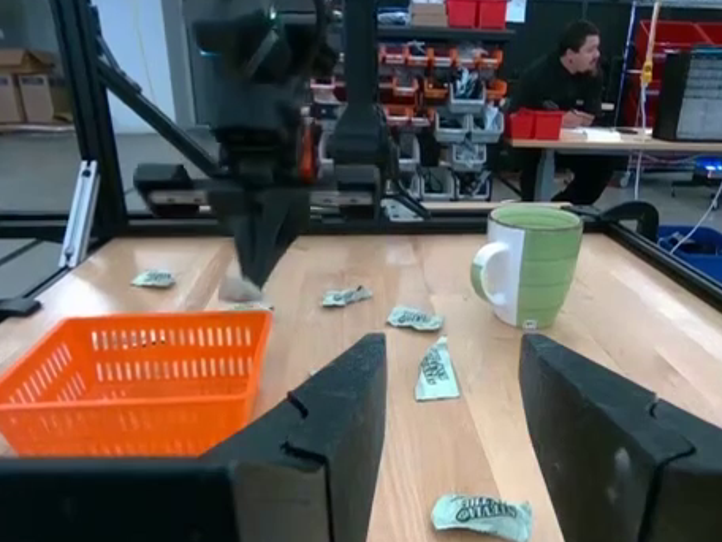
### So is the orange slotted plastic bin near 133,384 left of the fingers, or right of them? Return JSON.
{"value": "left"}

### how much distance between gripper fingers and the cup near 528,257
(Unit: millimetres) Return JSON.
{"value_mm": 360}

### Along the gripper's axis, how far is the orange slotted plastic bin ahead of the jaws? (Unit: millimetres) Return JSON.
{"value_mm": 236}

